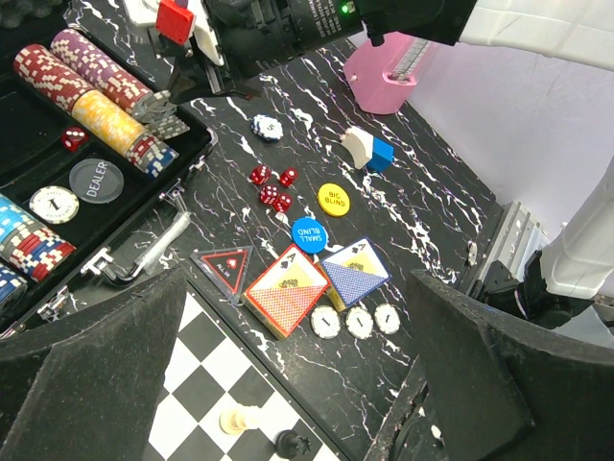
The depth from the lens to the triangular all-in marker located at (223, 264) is 0.41 meters.
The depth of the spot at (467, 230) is 0.66 meters.
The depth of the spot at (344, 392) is 0.42 meters.
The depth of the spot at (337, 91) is 0.65 meters.
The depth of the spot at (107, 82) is 0.40 meters.
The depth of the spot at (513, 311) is 0.53 meters.
